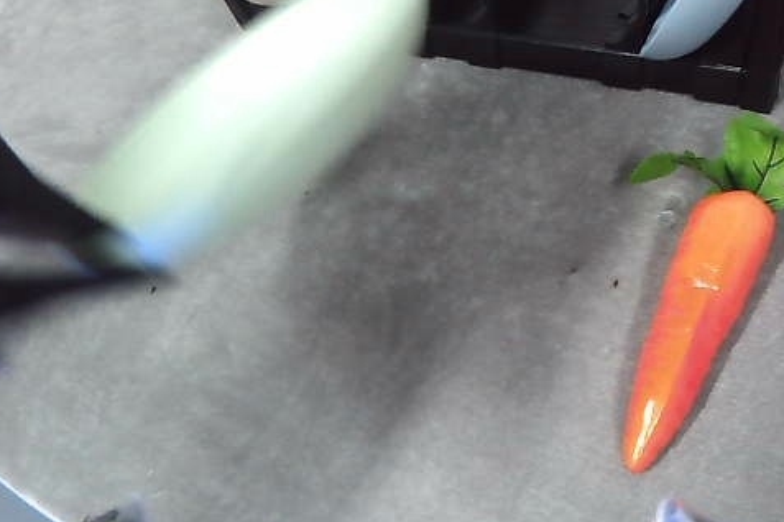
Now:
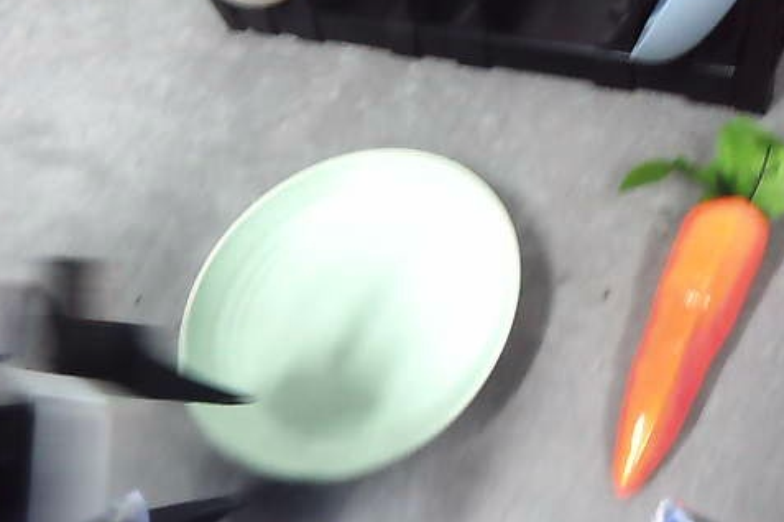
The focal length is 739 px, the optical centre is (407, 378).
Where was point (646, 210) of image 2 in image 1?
[655, 203]
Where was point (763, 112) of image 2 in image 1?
[767, 112]
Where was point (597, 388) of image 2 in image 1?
[607, 372]
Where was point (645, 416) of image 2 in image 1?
[654, 398]
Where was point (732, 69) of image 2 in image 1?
[737, 70]
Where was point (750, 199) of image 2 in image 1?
[756, 191]
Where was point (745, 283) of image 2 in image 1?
[752, 269]
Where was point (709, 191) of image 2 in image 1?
[716, 184]
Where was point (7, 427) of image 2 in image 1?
moved
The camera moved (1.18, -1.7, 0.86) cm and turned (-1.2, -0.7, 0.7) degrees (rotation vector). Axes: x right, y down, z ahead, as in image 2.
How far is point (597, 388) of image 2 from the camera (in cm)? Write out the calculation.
Same point in image 1: (607, 372)
Lens distortion: small
Corrected for the turn = (607, 372) rotated by (1.2, 0.7, -0.7) degrees = (617, 354)
Parallax in y = 354 - 388 = -34 px
Pixels from centre = 354 - 378 = -24 px
Depth = (focal length · move down - pixels from centre · move ahead) / parallax = (739 · (-1.7) - (-24) · 0.86) / (-34) = (-1256.3 - (-20.64)) / (-34) = -1235.66 / (-34) = 36.3 cm
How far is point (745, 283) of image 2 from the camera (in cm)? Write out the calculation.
Same point in image 1: (752, 269)
Lens distortion: small
Corrected for the turn = (752, 269) rotated by (1.2, 0.7, -0.7) degrees = (763, 248)
Parallax in y = 248 - 283 = -35 px
Pixels from centre = 248 - 378 = -130 px
Depth = (focal length · move down - pixels from centre · move ahead) / parallax = (739 · (-1.7) - (-130) · 0.86) / (-35) = (-1256.3 - (-111.8)) / (-35) = -1144.5 / (-35) = 32.7 cm
